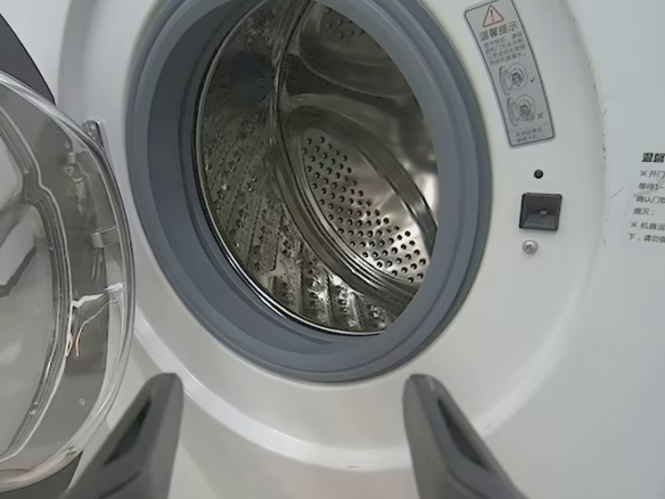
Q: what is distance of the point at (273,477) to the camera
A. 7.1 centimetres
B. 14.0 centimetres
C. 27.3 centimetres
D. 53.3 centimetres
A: D
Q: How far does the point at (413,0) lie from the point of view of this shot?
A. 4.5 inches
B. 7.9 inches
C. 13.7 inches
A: C
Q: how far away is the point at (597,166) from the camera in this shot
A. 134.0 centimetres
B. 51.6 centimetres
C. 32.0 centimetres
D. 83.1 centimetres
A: C
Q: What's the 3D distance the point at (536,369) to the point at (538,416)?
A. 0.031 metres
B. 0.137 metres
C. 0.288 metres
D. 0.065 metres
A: A
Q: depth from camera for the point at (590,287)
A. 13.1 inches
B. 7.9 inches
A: A
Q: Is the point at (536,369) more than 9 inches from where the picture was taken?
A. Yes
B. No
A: A
